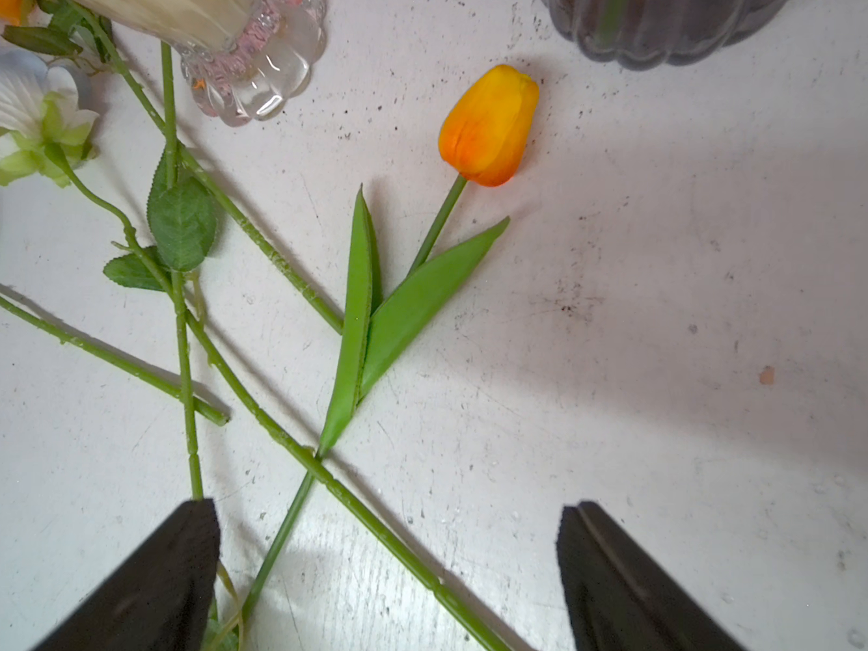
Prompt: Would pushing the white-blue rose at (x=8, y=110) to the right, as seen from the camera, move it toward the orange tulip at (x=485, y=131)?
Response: Yes.

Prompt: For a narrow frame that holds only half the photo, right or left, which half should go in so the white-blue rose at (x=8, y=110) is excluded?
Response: Right.

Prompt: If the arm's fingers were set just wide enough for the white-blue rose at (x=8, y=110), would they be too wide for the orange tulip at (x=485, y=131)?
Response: Yes.

